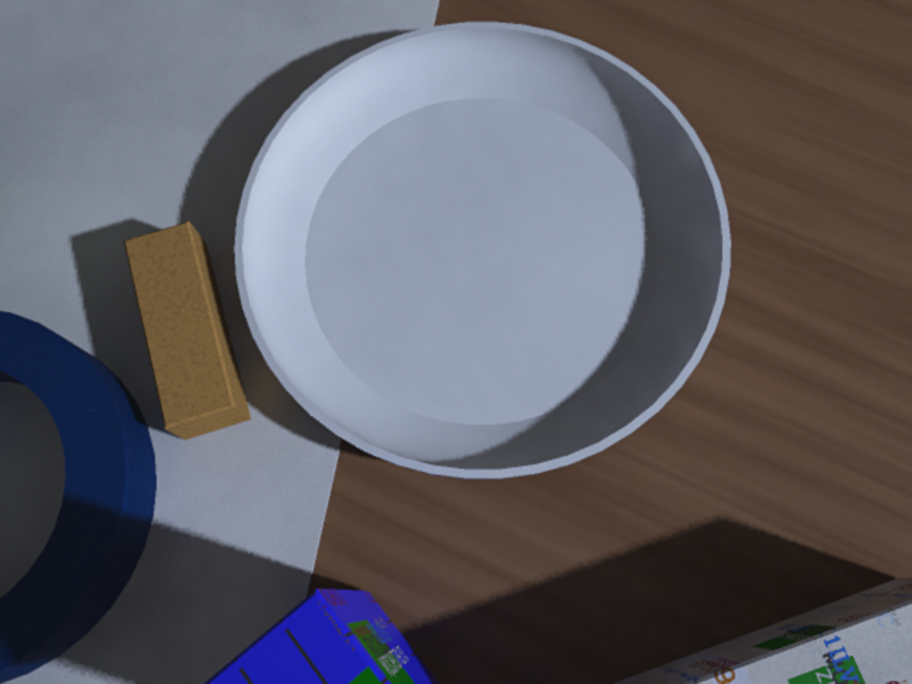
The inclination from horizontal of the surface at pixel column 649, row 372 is 32°.
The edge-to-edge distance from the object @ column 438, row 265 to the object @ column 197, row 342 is 0.4 inches.
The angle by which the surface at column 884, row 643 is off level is 0°.
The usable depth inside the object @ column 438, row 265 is 0.7 inches.
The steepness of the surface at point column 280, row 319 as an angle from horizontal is 36°.
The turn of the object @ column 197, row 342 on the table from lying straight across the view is 72°.
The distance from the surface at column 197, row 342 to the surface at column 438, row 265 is 3.2 inches.
